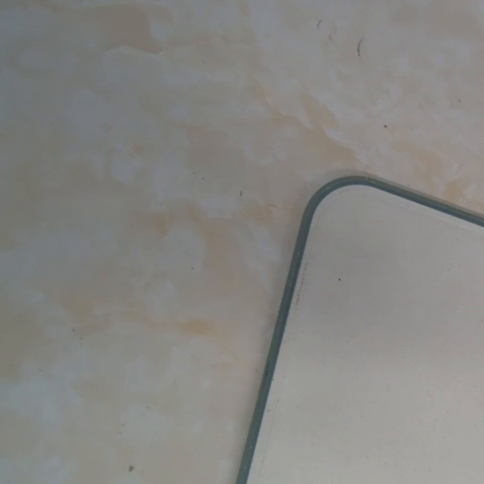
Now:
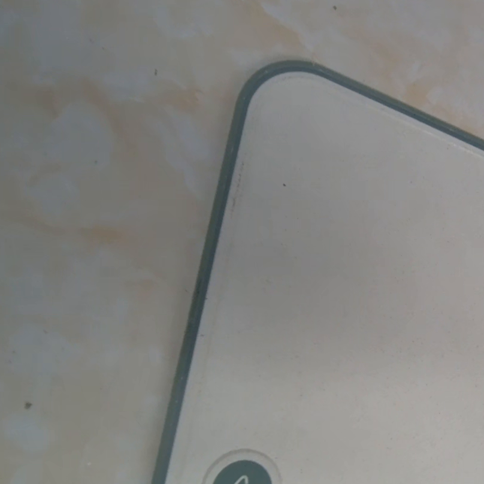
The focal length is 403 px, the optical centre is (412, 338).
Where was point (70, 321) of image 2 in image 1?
[166, 398]
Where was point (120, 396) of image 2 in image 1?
[201, 461]
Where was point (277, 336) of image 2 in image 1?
[329, 410]
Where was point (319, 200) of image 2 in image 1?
[367, 290]
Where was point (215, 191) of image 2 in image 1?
[283, 286]
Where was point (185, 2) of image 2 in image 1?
[264, 134]
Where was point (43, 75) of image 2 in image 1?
[157, 203]
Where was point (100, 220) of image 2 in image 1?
[193, 315]
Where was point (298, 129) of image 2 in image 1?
[351, 229]
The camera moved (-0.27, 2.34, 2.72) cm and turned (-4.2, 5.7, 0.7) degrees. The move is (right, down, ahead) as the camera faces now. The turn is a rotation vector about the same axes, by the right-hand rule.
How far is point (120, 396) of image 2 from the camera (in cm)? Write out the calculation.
Same point in image 1: (201, 461)
Lens distortion: small, but non-square pixels can throw off triangulation
Depth ≈ 17.7 cm
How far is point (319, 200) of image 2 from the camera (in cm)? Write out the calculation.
Same point in image 1: (367, 290)
Lens distortion: small, but non-square pixels can throw off triangulation
Depth ≈ 21.5 cm
